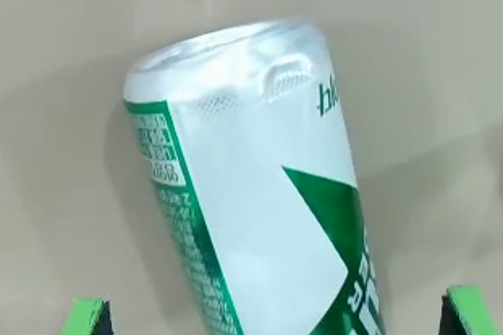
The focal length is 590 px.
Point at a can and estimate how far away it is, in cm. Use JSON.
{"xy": [236, 110], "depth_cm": 12.7}
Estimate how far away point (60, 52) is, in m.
0.156
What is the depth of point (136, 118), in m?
0.135
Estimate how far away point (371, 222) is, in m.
0.198
